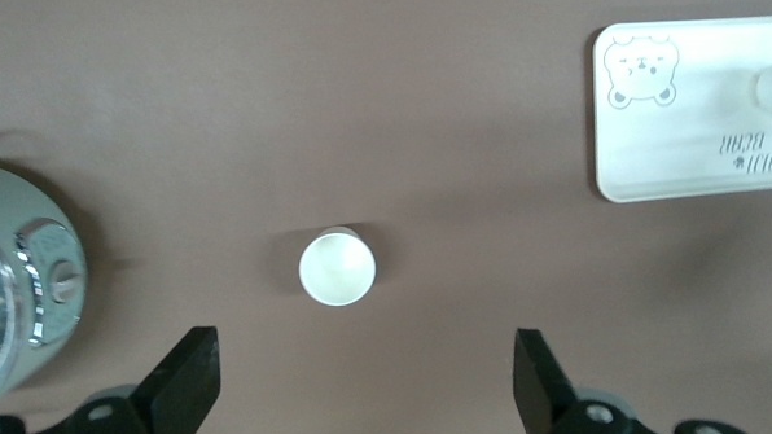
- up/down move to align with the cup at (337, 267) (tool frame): down 79mm
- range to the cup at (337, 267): 539mm
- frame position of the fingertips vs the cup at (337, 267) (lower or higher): lower
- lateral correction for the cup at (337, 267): left
